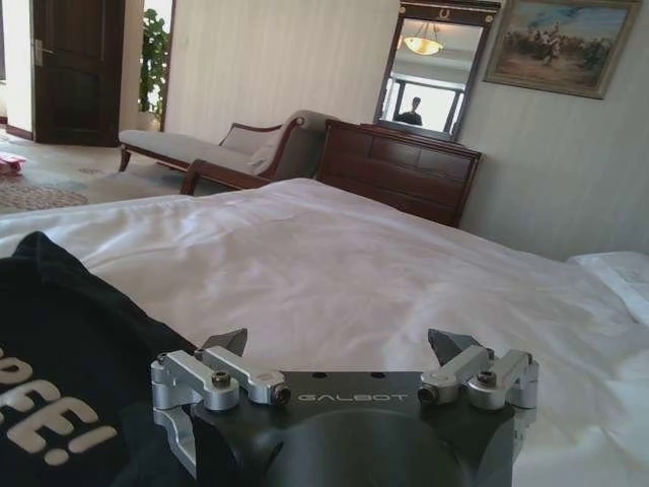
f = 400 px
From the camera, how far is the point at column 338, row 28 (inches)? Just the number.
131.6
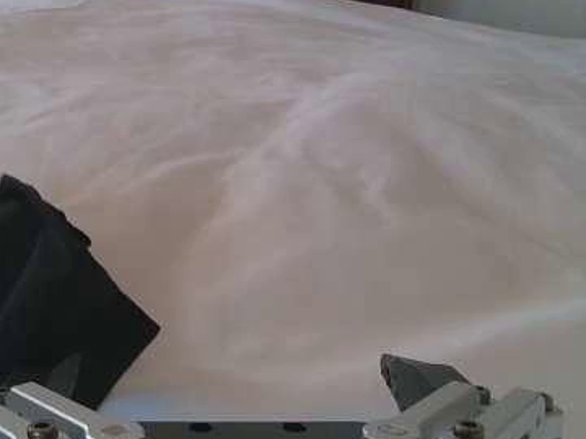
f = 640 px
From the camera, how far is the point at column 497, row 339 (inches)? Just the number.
11.5
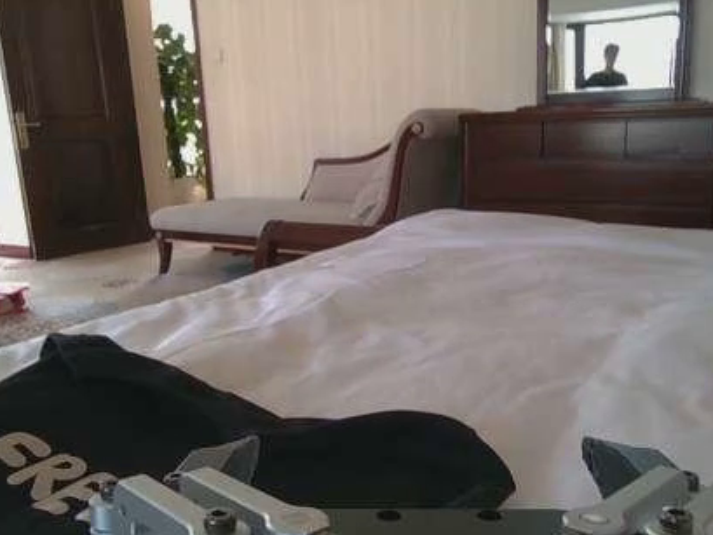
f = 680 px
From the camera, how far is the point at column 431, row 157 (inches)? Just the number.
128.4
